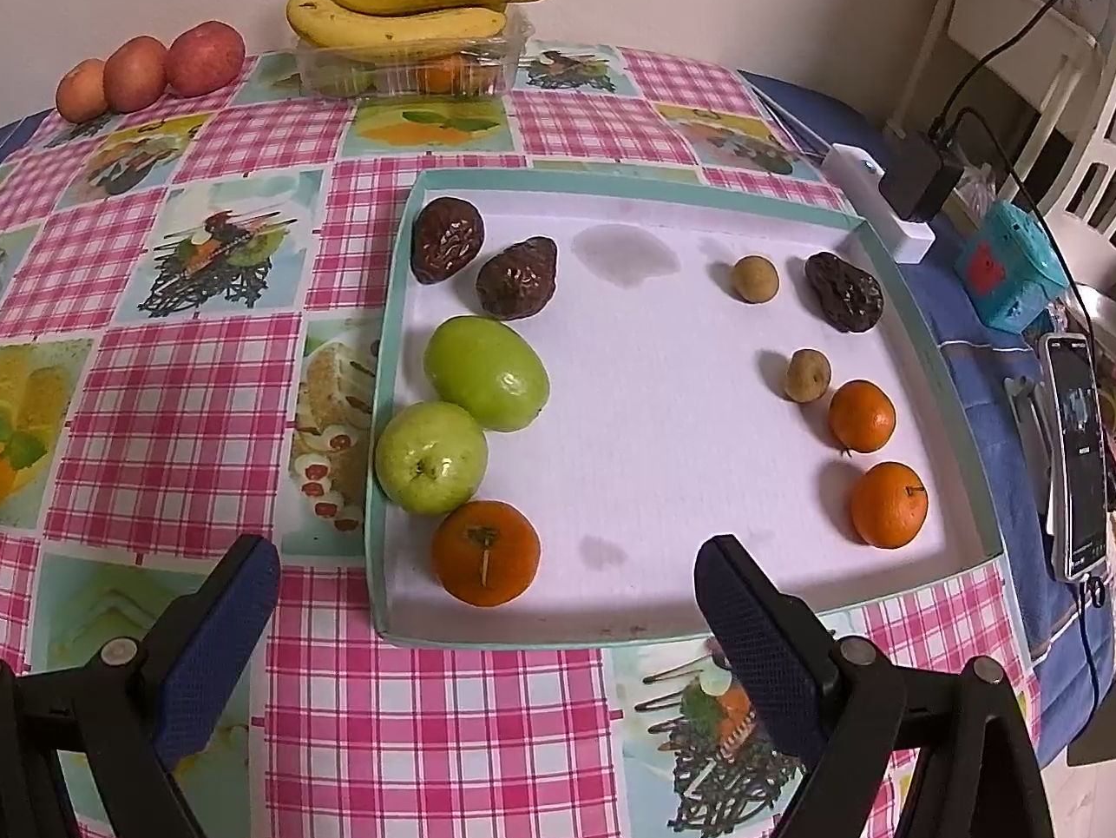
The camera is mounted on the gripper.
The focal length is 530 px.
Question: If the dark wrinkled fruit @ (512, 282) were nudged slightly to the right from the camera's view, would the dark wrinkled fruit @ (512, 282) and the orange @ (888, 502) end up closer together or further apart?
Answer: closer together

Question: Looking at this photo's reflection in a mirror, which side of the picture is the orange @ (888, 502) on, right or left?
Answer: left

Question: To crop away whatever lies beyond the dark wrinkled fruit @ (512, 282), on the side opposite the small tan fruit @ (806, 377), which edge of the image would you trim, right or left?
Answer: left

